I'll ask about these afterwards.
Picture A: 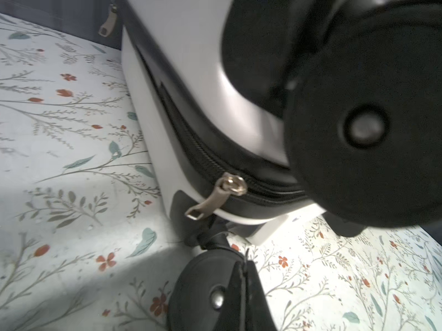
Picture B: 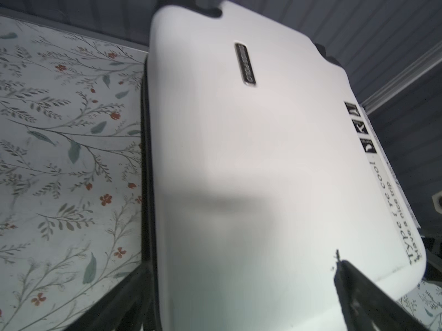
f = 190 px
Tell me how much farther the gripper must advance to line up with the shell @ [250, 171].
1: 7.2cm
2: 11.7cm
1: 7.2cm
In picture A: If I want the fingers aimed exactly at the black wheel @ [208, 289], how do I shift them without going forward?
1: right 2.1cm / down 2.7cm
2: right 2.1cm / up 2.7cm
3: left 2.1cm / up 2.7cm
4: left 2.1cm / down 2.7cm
4: left 2.1cm / down 2.7cm
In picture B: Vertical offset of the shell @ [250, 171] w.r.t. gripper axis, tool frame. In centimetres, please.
up 1.6cm
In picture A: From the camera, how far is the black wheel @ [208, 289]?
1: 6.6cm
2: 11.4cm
2: 11.4cm
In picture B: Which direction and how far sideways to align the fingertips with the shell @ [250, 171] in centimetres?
right 0.7cm
